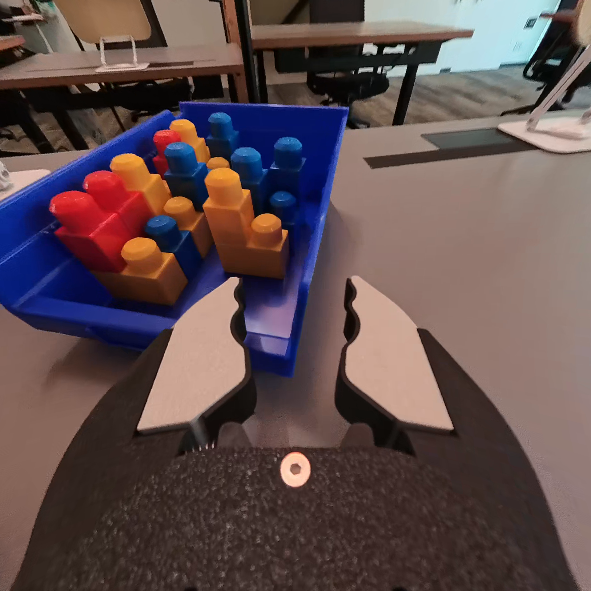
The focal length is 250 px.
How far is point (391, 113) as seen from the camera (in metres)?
2.81

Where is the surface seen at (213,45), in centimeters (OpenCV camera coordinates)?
(-53.7, -163.4, 162.2)

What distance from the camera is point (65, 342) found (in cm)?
21.3

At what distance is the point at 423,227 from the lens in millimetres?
321

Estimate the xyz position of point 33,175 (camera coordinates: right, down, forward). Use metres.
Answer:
(-0.428, -0.196, 0.405)

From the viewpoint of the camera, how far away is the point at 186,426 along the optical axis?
0.06 m

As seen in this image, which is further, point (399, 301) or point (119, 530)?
point (399, 301)

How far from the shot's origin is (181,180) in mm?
241

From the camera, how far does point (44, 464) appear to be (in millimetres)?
157

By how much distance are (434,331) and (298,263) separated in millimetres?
144

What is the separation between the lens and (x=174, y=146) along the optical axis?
22.9 centimetres

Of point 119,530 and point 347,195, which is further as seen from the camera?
point 347,195

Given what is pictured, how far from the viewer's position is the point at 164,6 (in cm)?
458.3

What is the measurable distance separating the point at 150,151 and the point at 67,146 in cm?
319.3

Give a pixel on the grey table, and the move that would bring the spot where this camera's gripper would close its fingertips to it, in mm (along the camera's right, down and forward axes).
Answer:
(448, 256), offset (175, -36, 140)

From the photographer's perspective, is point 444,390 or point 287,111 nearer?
point 444,390

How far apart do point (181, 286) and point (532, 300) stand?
1.116 ft

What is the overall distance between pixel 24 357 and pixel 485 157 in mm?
702
